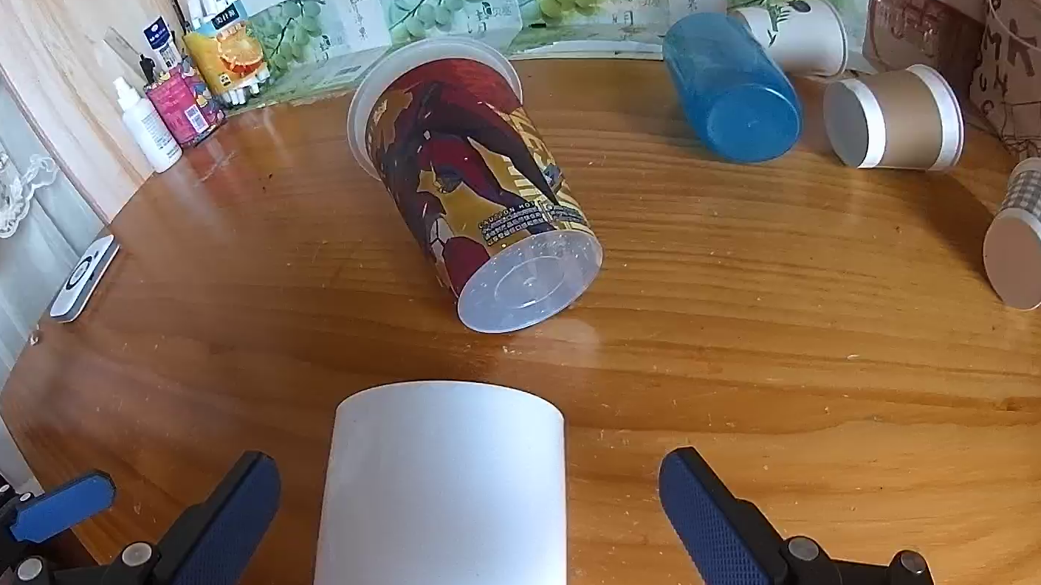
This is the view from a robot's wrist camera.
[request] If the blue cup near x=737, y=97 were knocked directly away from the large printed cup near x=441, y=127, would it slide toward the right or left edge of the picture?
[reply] Right.
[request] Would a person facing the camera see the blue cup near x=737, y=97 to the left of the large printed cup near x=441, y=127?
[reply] Yes.
